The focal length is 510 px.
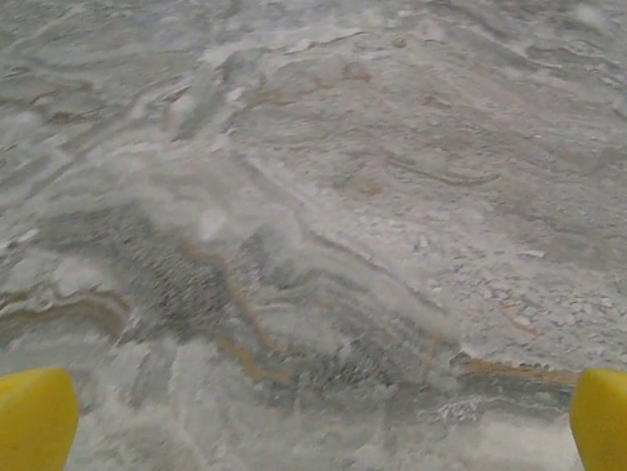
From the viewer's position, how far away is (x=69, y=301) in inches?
7.03

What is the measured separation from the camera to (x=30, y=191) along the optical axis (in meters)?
0.204

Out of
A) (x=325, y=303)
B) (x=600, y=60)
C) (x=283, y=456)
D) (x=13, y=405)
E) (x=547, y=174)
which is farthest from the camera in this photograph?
(x=600, y=60)

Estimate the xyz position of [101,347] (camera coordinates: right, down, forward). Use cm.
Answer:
(-7.1, 3.7, 17.0)

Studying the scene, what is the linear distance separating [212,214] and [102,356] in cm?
6.5

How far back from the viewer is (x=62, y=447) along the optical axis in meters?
0.092

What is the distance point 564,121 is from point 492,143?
0.123 feet

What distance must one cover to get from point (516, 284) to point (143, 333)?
13.2 centimetres

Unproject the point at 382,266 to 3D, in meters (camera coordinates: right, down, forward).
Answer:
(0.025, 0.011, 0.187)

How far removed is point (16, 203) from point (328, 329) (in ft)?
0.447

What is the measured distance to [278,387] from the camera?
0.163m

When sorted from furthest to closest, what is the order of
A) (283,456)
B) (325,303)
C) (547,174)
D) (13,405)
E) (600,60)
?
(600,60)
(547,174)
(325,303)
(283,456)
(13,405)

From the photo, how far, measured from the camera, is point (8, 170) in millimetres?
210

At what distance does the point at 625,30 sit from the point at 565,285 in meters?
0.167

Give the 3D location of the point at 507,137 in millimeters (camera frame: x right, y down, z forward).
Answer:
(85, -43, 221)

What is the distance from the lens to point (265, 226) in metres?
0.196

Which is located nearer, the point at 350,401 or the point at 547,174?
the point at 350,401

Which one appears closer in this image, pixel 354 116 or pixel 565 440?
pixel 565 440

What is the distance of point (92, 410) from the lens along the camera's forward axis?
0.521ft

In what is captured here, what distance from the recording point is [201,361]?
0.167 metres

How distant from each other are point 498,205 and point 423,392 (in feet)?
0.270

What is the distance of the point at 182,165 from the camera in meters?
0.212
